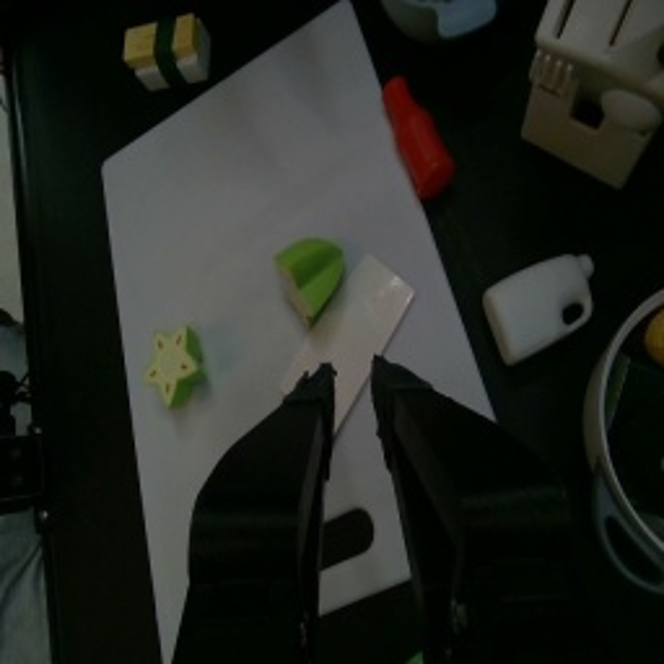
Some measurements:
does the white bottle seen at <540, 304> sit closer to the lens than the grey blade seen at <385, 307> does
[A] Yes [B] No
[A] Yes
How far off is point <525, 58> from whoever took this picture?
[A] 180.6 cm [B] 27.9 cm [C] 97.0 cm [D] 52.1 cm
[B] 27.9 cm
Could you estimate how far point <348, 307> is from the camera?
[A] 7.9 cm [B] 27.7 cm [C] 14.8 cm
[B] 27.7 cm
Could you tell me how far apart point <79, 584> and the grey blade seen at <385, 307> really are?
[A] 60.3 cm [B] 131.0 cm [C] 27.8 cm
[C] 27.8 cm
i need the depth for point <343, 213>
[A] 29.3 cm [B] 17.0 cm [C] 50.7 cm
[A] 29.3 cm
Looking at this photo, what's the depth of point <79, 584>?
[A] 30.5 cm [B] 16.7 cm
[A] 30.5 cm
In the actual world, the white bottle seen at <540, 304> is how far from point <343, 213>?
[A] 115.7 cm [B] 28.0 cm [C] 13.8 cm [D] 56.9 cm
[C] 13.8 cm
